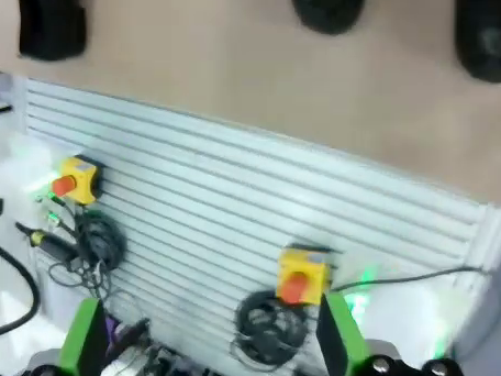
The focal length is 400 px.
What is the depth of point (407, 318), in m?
0.529
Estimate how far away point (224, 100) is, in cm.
48.4
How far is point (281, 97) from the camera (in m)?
0.447
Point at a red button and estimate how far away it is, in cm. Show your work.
Pixel: (292, 290)
Edge pixels: (289, 304), (298, 272)
Size in pixels = sqrt((298 - 289)^2 + (304 - 272)^2) = 33 px
Actual size: about 5.1 cm
Depth = focal length * actual size / size in pixels = 400 * 5.1 / 33 = 61.8 cm
